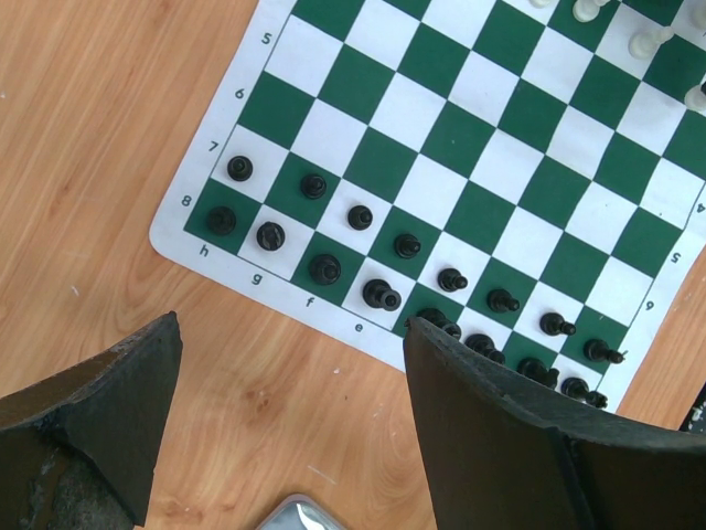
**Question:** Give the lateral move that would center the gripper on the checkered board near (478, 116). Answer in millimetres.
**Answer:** 118 mm right

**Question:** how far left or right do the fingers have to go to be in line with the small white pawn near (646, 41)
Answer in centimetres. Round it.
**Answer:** 23 cm right

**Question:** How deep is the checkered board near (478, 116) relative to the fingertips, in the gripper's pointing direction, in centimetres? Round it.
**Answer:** 19 cm

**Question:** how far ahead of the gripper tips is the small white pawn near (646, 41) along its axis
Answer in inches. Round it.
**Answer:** 9 in

